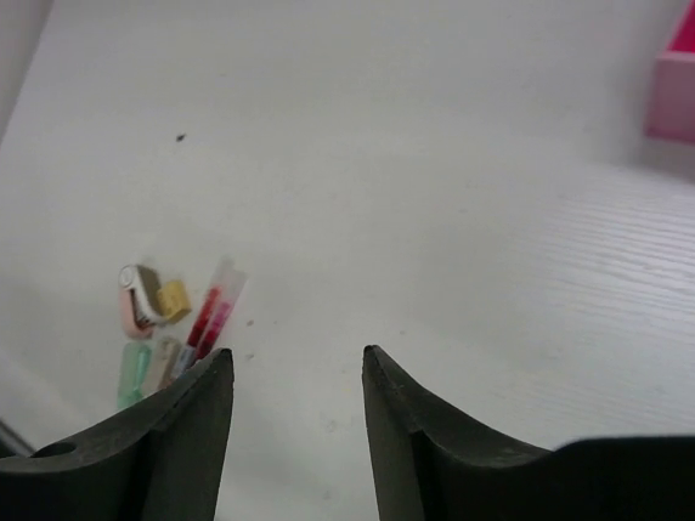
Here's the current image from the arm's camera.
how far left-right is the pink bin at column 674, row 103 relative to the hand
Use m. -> right: 0.185 m
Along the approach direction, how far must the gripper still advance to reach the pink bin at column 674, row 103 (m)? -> about 0.142 m
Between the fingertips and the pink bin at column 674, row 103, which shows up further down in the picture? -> the fingertips
